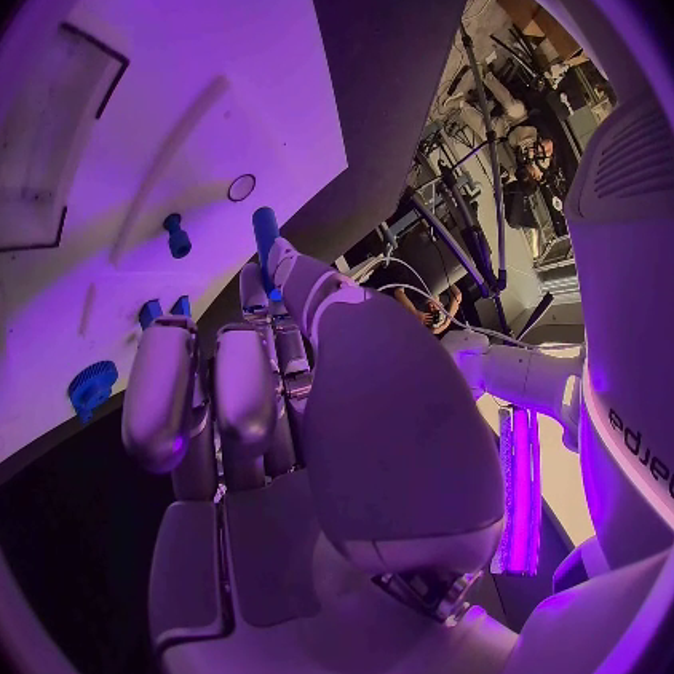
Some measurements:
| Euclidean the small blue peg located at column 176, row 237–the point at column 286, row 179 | 4 inches |
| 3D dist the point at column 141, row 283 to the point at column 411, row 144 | 14 inches |
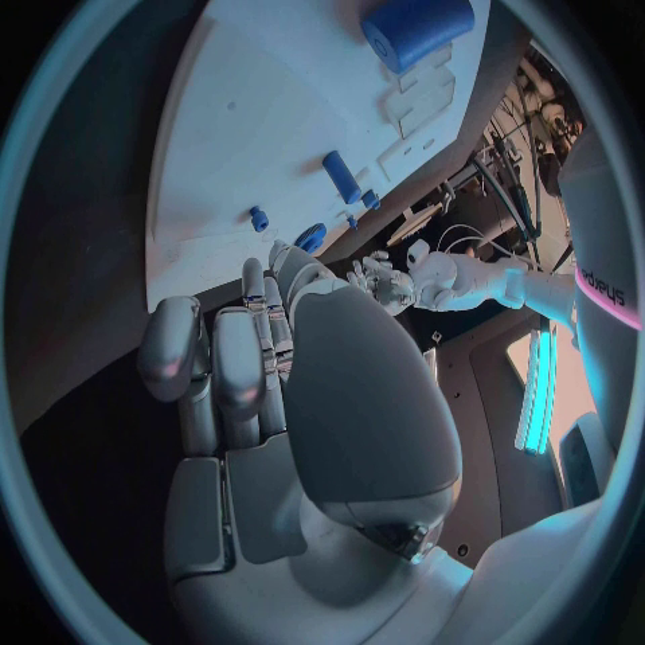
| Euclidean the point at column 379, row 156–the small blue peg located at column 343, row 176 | 4 inches |
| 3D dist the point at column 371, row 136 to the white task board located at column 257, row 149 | 5 inches |
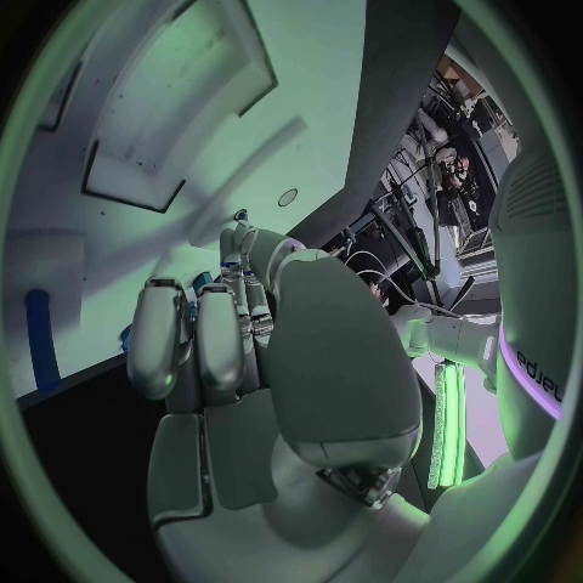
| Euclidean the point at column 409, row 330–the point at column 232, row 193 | 19 inches |
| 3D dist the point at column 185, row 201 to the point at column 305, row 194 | 5 inches |
